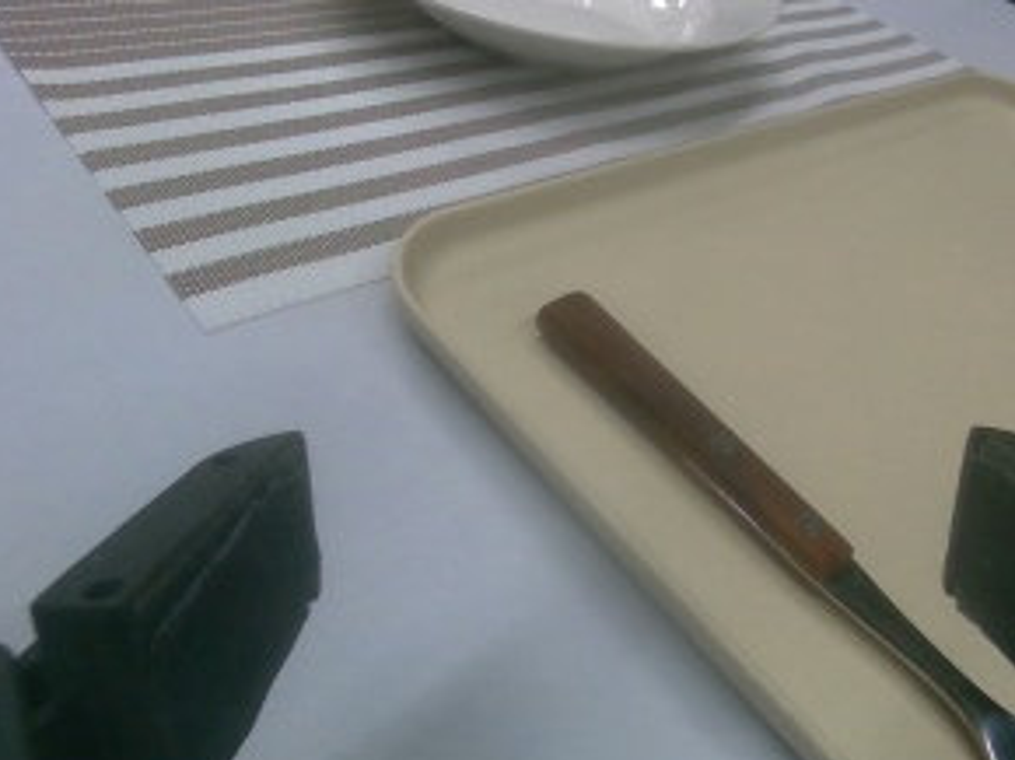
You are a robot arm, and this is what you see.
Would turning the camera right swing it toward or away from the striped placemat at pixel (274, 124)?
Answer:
Away from
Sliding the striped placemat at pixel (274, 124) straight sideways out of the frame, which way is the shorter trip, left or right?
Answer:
Left
